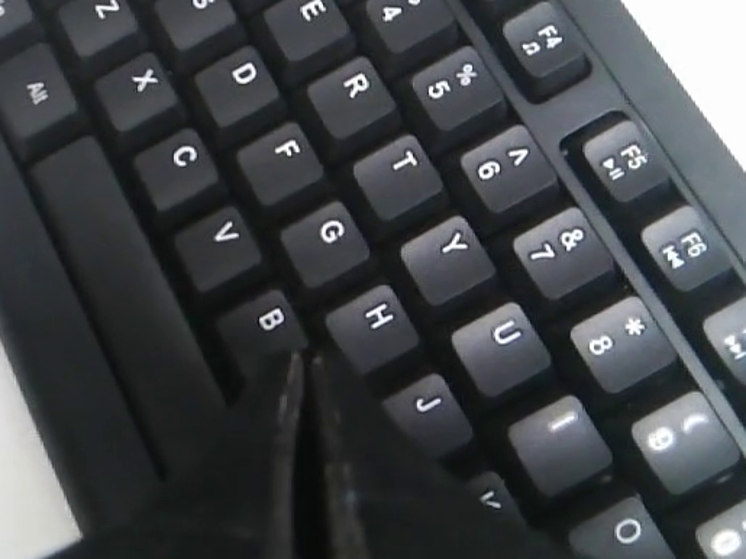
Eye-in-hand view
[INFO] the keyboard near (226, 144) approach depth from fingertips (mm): 44
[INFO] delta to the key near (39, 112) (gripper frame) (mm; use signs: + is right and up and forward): [-55, +46, +52]
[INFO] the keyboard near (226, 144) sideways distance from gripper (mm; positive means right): -15
